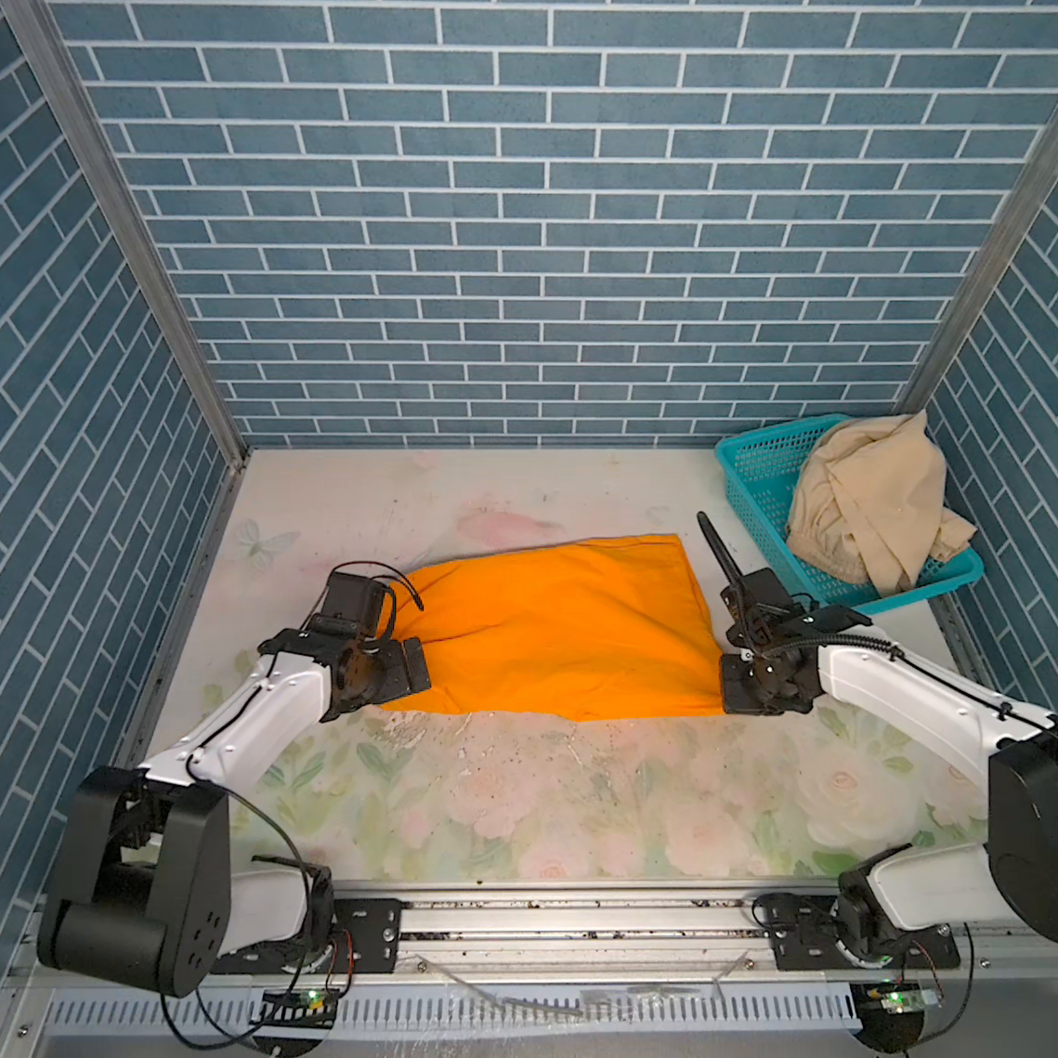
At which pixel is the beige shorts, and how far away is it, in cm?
(869, 497), 102.3 cm
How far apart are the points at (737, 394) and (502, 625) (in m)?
0.579
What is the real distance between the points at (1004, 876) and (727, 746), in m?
0.443
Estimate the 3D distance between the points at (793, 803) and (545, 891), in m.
0.325
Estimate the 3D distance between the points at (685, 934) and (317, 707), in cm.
49.8
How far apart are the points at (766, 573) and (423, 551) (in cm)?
56.4
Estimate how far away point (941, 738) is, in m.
0.519
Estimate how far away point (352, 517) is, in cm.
115.3
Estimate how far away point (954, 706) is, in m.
0.511
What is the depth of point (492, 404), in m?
1.208
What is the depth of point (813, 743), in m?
0.904
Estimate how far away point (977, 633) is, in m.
1.043
